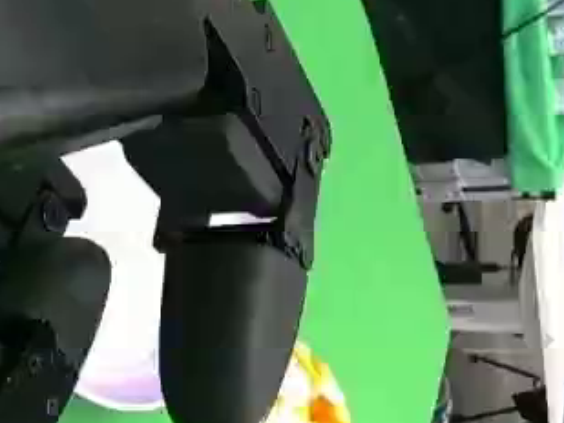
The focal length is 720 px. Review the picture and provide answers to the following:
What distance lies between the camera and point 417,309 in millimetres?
710

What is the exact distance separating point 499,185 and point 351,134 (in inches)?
22.98

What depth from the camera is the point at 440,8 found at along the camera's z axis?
37.23 inches

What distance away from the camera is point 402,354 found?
26.29 inches

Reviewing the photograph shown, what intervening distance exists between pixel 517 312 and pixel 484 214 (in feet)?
8.271

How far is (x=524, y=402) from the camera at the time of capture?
3.374 meters

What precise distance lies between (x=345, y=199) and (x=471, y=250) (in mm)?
3307

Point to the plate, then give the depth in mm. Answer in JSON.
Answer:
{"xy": [106, 217], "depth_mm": 302}

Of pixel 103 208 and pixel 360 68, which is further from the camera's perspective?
pixel 360 68

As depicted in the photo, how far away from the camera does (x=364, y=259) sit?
0.587 meters

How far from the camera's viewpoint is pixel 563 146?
42.16 inches

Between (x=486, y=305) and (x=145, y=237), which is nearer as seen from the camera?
(x=145, y=237)

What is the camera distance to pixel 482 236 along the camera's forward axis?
3.912 metres

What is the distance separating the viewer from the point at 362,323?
1.891ft

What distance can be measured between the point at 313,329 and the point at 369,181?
6.34 inches

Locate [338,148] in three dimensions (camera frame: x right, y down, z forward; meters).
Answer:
(0.041, -0.046, 0.547)

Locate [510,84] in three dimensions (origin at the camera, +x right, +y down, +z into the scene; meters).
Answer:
(0.292, -0.162, 0.977)
